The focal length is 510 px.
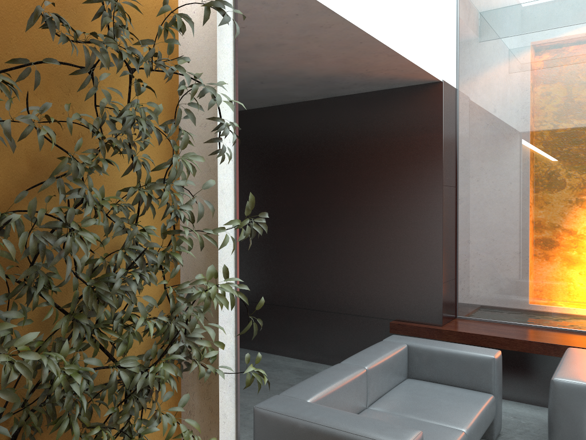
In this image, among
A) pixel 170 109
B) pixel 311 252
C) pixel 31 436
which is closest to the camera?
pixel 31 436

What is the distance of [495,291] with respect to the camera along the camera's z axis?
5.16 metres

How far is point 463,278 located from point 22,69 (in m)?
4.61

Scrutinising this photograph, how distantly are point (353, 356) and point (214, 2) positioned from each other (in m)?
2.67

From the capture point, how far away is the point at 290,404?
2.82 meters

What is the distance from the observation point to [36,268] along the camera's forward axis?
5.67 feet

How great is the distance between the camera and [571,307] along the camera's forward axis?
477cm

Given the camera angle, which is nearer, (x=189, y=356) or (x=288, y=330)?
(x=189, y=356)

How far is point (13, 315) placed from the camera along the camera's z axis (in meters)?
1.63

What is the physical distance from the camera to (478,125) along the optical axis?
5.22m

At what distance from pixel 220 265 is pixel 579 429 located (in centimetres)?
255

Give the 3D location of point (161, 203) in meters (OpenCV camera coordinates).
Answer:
(-0.50, -0.06, 1.92)

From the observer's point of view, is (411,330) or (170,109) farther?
(411,330)

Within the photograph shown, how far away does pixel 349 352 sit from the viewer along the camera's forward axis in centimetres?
558

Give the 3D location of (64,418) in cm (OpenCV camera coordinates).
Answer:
(-80, 69, 177)

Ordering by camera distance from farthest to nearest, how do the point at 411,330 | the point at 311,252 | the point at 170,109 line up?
the point at 311,252
the point at 411,330
the point at 170,109

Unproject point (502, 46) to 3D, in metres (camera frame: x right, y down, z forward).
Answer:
(2.10, -1.74, 5.07)

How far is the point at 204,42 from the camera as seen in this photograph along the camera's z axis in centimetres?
236

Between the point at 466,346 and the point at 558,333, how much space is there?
1315 mm

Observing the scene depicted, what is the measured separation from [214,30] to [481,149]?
3685 mm

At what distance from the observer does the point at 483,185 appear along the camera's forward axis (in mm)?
5199

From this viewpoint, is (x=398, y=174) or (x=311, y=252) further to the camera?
(x=311, y=252)

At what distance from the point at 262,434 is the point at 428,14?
383 centimetres
